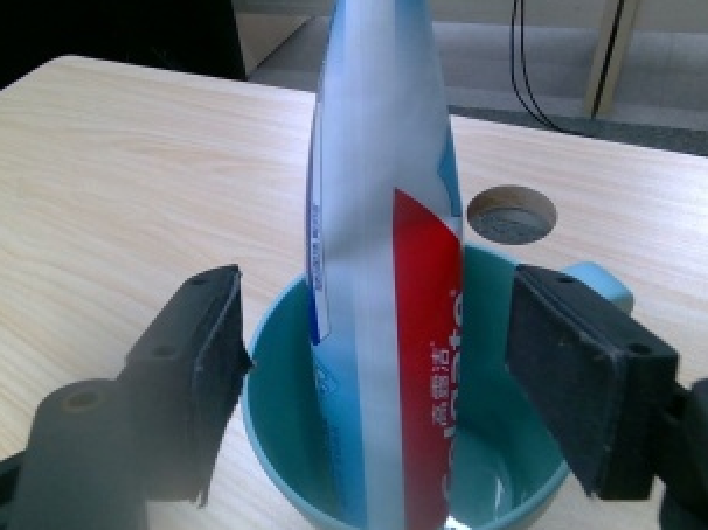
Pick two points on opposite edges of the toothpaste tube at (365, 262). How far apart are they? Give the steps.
Physical span ≈ 4.0 cm
Endpoints: (309, 262), (461, 262)
Span in the image = 461 − 309 = 152 px
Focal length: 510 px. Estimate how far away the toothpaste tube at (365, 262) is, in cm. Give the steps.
Distance = focal length × physical span ÷ span in the image = 510 × 4.0 ÷ 152 = 13.4 cm
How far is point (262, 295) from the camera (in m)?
0.285
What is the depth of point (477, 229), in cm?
30.2
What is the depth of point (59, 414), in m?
0.062
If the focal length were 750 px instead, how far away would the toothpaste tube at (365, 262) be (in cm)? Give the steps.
Distance = focal length × physical span ÷ span in the image = 750 × 4.0 ÷ 152 = 19.7 cm
